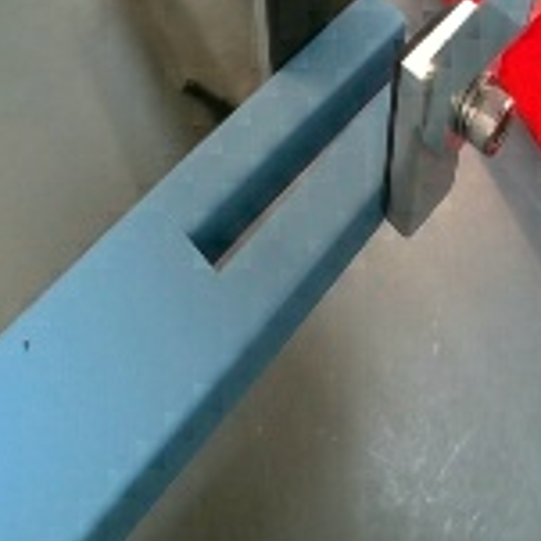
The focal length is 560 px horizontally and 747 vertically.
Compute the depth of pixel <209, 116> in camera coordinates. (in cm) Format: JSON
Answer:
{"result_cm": 27.9}
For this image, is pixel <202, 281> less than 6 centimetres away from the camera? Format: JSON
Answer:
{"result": false}
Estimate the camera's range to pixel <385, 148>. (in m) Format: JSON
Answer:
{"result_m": 0.138}
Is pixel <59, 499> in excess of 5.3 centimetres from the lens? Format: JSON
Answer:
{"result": true}
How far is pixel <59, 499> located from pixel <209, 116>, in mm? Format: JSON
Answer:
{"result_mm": 189}
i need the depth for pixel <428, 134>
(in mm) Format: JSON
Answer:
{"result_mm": 119}
